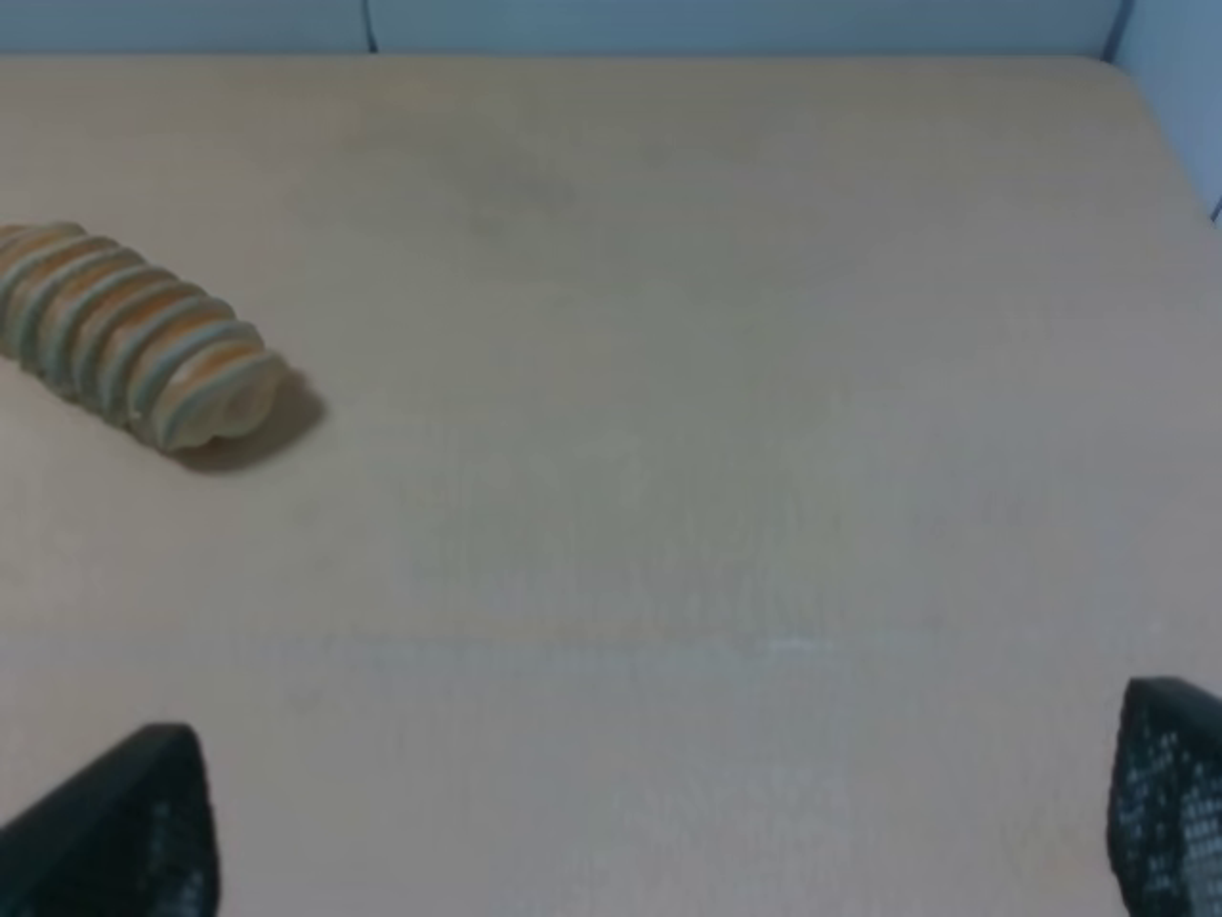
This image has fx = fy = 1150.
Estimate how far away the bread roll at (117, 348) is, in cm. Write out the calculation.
True size ≈ 6.0 cm
Edge pixels: (85, 408), (161, 269)
Apparent size = √((161 - 85)² + (408 - 269)²) = 158 px
Depth = focal length × true size / apparent size = 1150 × 6.0 / 158 = 43.7 cm
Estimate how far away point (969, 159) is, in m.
0.579
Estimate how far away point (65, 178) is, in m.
0.566
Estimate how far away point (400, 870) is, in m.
0.336
